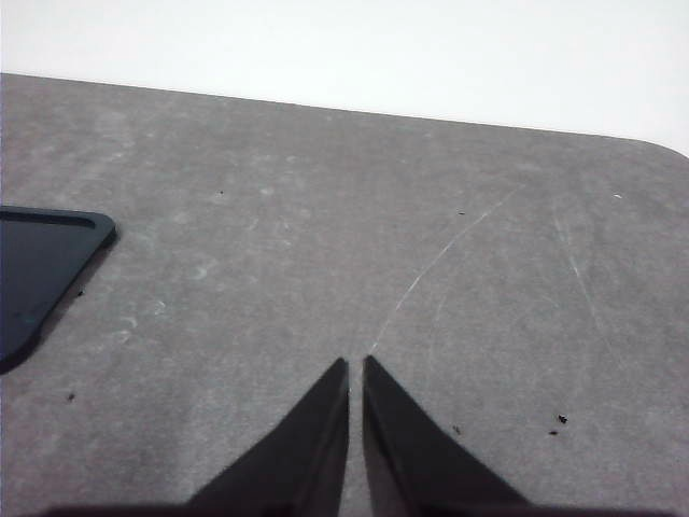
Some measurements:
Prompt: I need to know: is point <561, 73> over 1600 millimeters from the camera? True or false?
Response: false

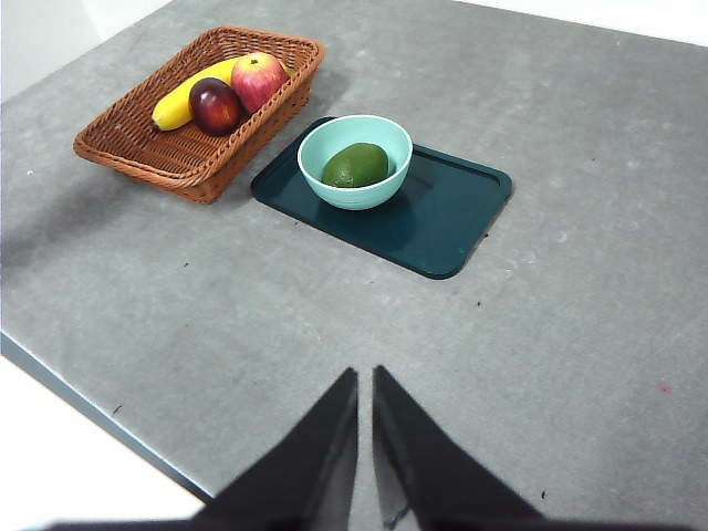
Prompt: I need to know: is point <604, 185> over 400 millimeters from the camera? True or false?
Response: true

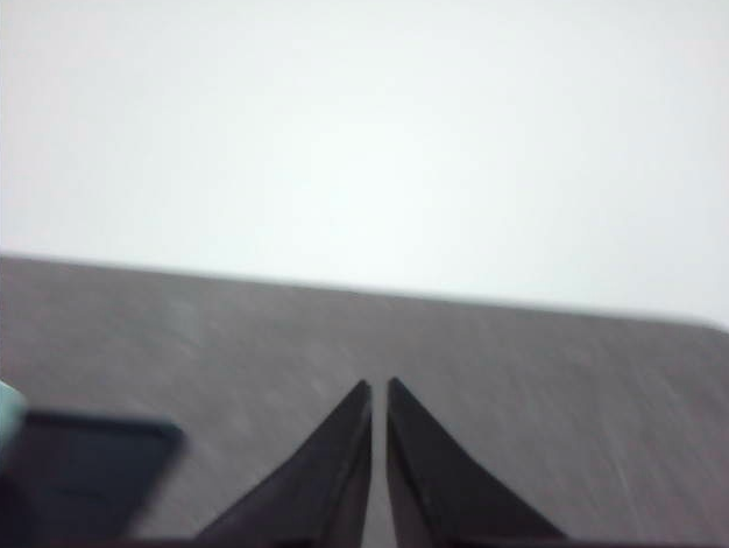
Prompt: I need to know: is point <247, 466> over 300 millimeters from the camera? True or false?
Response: true

